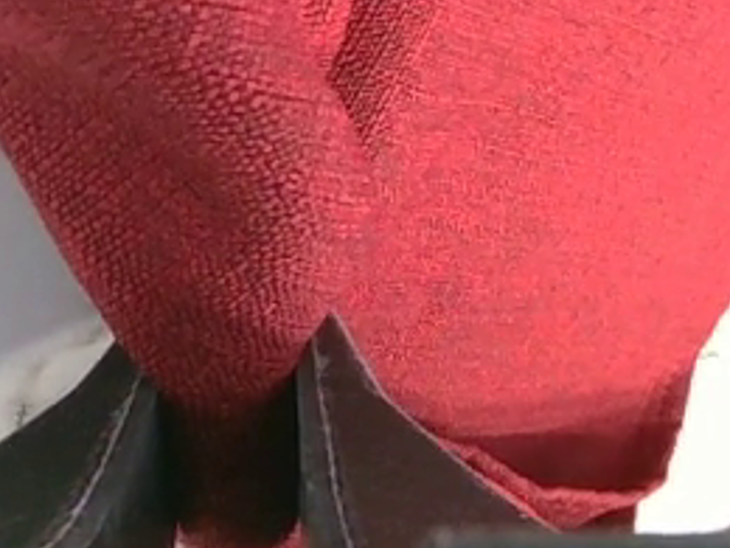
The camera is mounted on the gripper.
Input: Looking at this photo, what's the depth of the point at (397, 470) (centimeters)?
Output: approximately 9.1 cm
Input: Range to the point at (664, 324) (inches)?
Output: approximately 10.6 in
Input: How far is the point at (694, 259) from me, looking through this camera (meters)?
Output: approximately 0.260 m
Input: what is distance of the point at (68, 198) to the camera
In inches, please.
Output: approximately 4.4 in
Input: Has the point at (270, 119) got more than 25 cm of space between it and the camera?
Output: no
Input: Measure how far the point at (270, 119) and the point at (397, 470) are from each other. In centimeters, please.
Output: approximately 3.8 cm
